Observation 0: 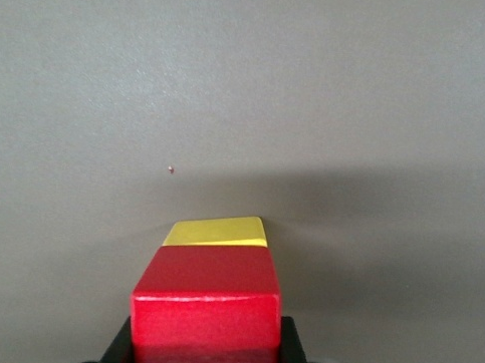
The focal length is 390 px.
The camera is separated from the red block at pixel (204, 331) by 12.8 cm.
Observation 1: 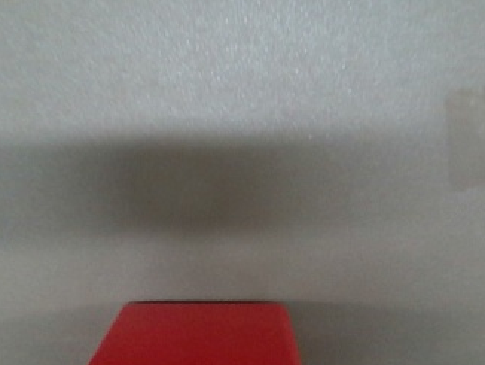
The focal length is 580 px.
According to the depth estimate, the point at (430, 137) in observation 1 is 15.7 cm from the camera.
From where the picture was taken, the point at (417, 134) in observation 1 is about 15.7 cm away.
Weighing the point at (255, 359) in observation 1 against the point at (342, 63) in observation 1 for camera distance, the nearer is the point at (255, 359) in observation 1.
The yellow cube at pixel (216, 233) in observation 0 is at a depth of 19.2 cm.
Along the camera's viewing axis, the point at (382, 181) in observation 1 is 15.8 cm out.
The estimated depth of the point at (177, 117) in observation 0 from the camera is 21.1 cm.
